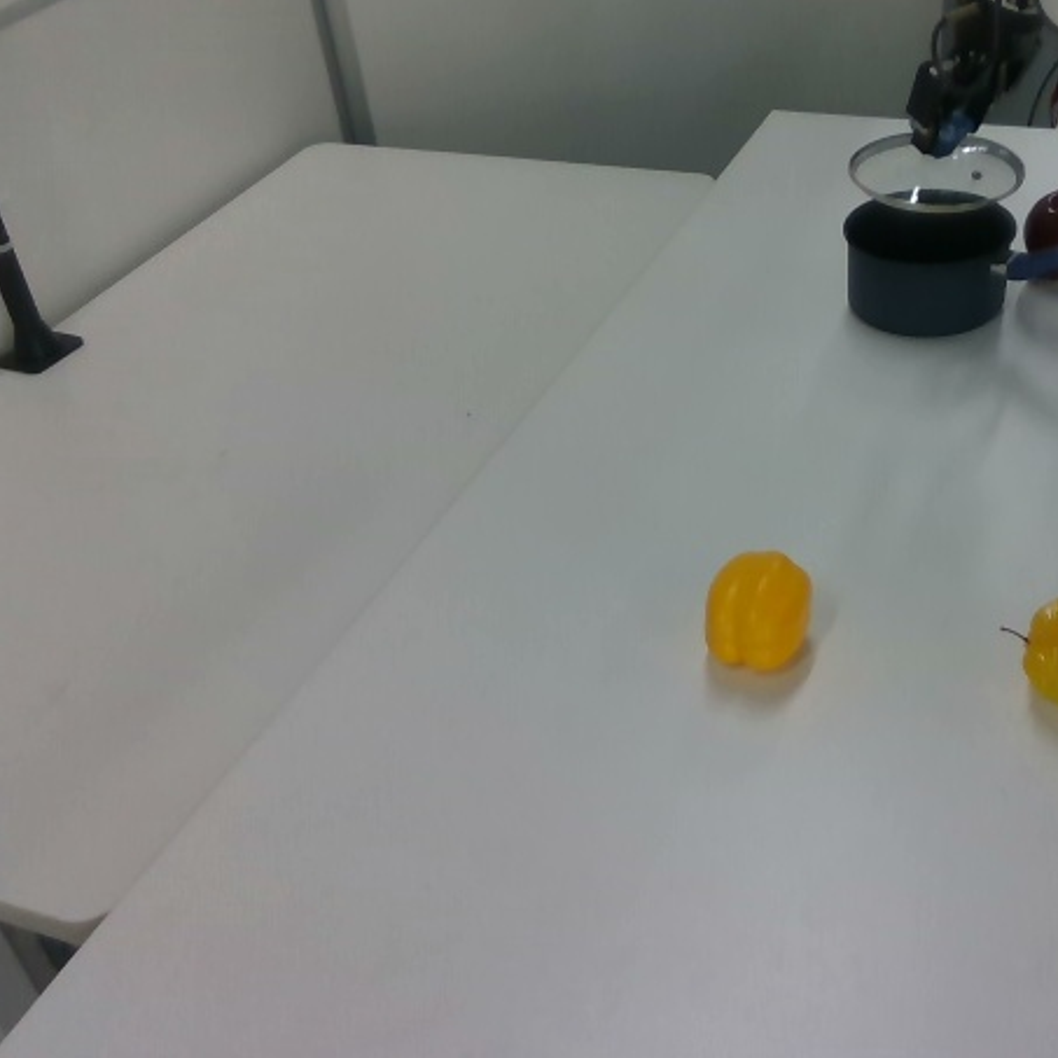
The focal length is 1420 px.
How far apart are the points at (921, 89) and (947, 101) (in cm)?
3.6
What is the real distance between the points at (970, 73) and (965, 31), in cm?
4.4
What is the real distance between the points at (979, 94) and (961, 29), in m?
0.117
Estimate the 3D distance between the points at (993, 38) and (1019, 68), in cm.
11.1
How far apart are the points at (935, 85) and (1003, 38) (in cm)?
6.8
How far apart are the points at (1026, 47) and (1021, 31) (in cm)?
2.6
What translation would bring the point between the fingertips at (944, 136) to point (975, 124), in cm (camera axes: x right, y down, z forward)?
3.0, -1.2, 0.5
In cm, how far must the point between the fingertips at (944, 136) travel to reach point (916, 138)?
4.4
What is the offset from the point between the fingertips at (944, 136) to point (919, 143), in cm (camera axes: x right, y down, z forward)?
-3.0, 1.5, -3.1
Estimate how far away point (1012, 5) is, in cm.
119.5
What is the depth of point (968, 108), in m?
1.373
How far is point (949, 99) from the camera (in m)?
1.298
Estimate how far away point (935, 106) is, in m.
1.281
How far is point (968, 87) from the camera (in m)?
1.285
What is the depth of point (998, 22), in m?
1.217
